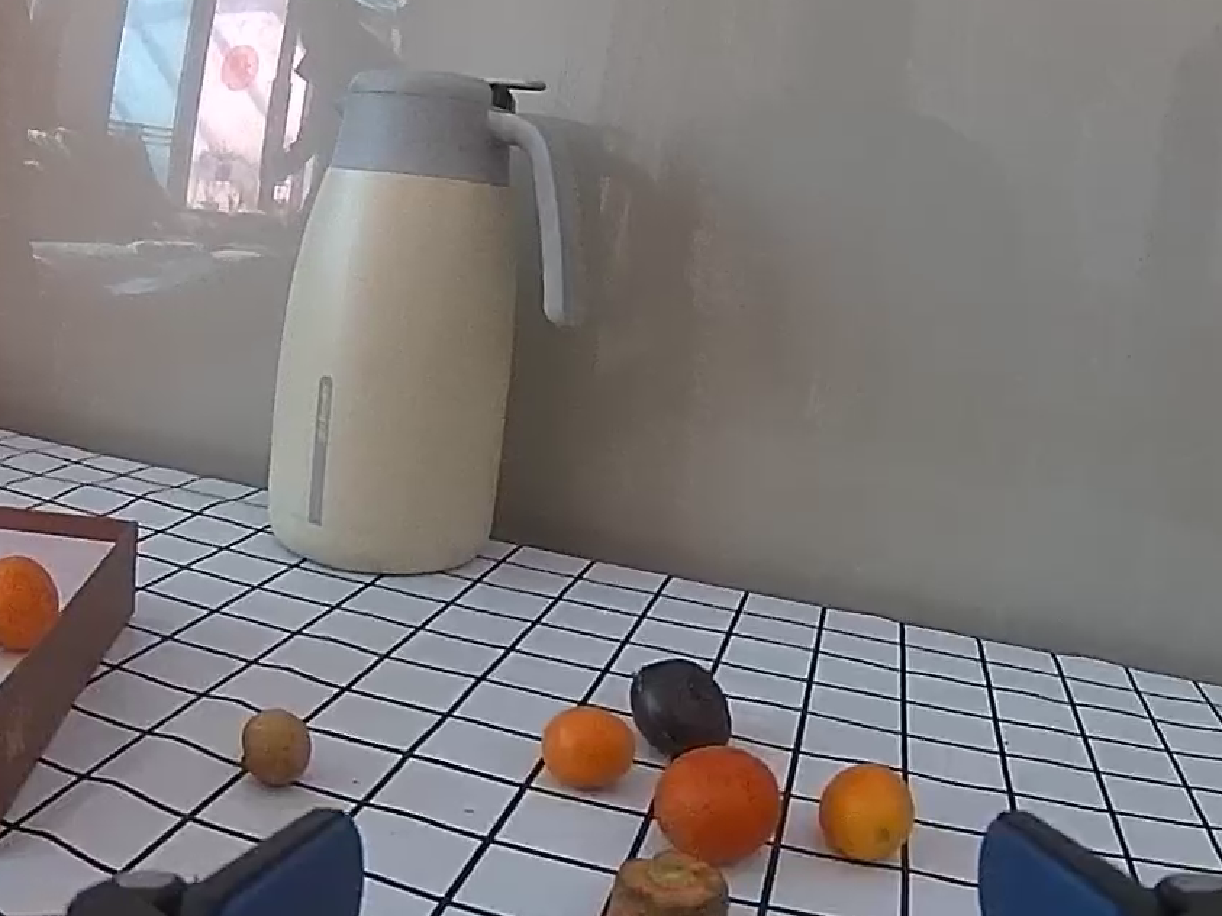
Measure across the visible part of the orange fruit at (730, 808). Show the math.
Physical size ≈ 4.1 cm
Edges: (659, 783), (776, 825)
Size in pixels = √((776 − 659)² + (825 − 783)²) = 124 px
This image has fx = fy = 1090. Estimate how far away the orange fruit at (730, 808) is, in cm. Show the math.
Distance = focal length × physical size / size in pixels = 1090 × 4.1 / 124 = 36.0 cm
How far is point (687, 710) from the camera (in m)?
0.426
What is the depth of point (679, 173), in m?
0.624
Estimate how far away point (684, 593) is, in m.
0.628
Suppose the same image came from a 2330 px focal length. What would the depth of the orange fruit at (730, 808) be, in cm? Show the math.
Distance = focal length × physical size / size in pixels = 2330 × 4.1 / 124 = 77.0 cm
